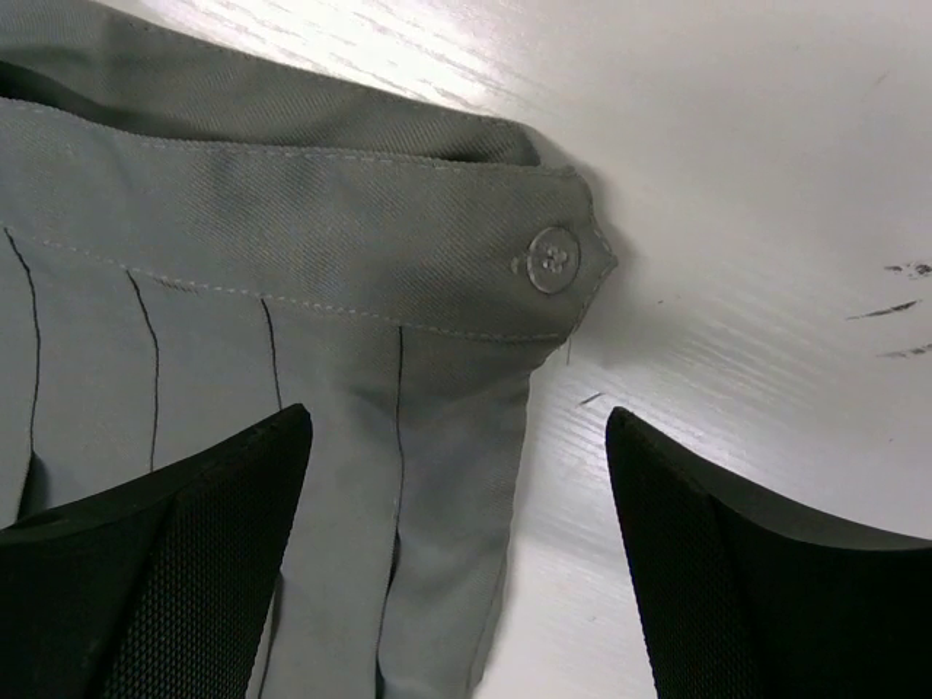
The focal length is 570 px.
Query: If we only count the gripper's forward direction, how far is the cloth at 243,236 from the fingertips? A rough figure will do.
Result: 0.03m
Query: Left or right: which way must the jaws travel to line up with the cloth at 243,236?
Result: Left
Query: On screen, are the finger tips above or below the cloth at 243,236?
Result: Below
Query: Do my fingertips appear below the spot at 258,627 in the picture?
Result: No
